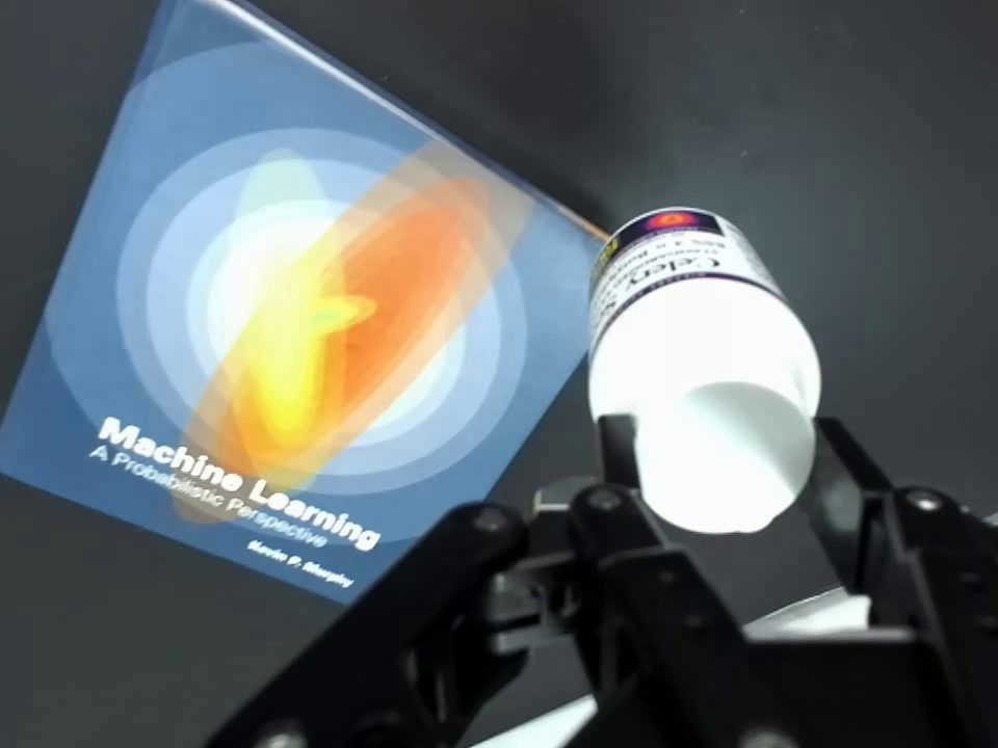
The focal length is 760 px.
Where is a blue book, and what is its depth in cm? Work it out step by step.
Pixel: (312, 339)
Edge pixels: (78, 222), (549, 403)
Apparent span = √((549 - 78)² + (403 - 222)²) = 505 px
Actual span ≈ 20.8 cm
Depth = focal length × actual span / apparent span = 760 × 20.8 / 505 = 31.3 cm
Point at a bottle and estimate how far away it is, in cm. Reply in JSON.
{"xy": [704, 356], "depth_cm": 15.6}
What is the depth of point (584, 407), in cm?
40.7
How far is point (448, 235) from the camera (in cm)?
31.9
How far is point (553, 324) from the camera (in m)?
0.342
